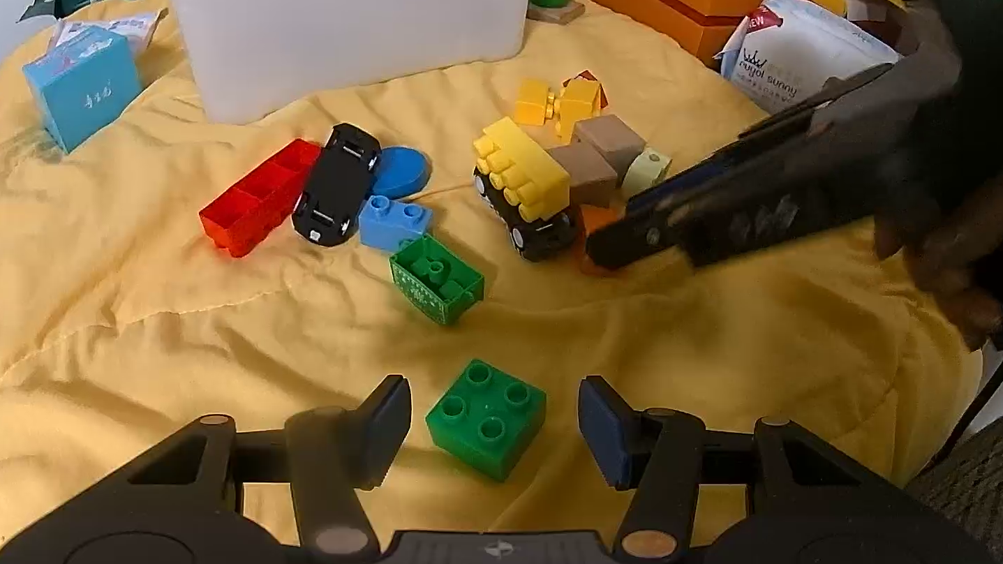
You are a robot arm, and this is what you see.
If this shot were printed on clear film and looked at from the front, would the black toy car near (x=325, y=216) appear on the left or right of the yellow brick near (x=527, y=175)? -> left
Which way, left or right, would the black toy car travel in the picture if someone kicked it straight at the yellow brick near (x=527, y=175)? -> right
